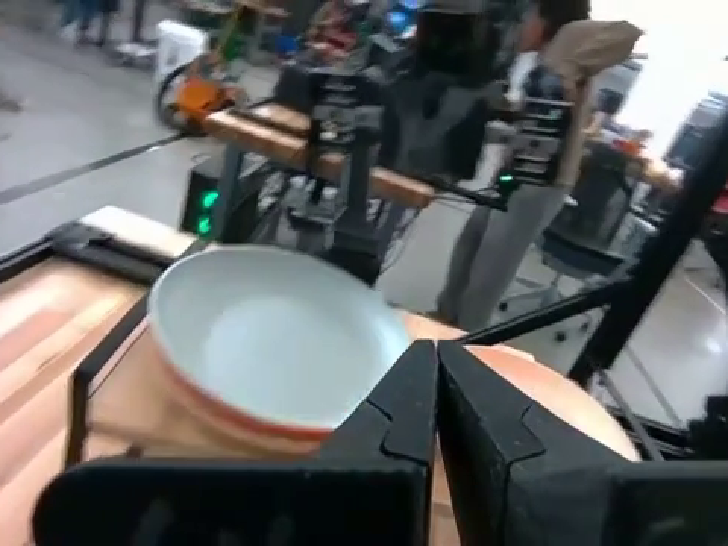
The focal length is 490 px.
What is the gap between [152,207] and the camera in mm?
2819

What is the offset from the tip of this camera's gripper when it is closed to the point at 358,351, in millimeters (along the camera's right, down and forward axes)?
(-21, 42, 280)

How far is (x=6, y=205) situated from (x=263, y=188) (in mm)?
1240

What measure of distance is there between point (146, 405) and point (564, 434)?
11.72 inches

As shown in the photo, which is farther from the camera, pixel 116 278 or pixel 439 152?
pixel 116 278

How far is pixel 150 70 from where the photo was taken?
17.347ft

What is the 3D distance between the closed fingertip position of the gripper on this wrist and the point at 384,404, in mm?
39

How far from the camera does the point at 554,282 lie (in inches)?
127.55

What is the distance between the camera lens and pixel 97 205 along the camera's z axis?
8.680ft

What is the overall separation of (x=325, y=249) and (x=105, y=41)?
590.6cm

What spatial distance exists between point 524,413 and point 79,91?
5.019 meters

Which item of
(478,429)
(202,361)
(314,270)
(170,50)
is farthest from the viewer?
(170,50)

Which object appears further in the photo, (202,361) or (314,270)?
(314,270)

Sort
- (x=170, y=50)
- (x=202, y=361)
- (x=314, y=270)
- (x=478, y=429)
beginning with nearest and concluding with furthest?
(x=478, y=429) < (x=202, y=361) < (x=314, y=270) < (x=170, y=50)

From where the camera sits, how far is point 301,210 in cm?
244.8

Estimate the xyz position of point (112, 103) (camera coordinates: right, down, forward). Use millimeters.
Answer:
(-2089, -1413, 4231)

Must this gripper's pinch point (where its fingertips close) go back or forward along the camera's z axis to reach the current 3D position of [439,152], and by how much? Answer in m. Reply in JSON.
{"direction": "forward", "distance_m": 0.196}

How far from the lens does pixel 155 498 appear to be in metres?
0.035

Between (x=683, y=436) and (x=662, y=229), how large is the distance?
379mm

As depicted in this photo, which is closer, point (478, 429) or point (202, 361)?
point (478, 429)

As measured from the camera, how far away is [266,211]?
2432mm

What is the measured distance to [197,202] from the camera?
2094 mm

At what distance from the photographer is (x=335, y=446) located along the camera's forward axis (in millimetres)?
61

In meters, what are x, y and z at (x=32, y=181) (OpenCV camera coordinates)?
(-1.714, -0.476, 2.647)

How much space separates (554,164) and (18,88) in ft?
15.009

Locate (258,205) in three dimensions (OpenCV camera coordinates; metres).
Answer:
(-0.464, -0.300, 2.223)

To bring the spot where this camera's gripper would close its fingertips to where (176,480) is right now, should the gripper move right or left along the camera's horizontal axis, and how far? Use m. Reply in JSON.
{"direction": "left", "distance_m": 0.030}
